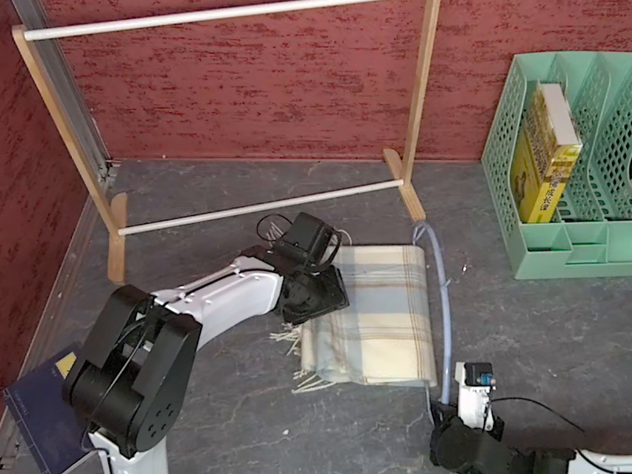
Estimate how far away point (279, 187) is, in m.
1.19
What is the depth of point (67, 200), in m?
1.14
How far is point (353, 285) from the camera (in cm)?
98.6
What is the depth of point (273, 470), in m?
0.83
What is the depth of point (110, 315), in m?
0.51
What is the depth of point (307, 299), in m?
0.81
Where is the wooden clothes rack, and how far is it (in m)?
(120, 232), 1.082 m
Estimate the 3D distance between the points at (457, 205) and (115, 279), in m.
0.69
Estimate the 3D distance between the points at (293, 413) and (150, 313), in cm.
42.8
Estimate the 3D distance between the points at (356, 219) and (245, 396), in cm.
42.0
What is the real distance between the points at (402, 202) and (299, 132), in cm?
27.3
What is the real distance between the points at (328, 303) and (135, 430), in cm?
41.1
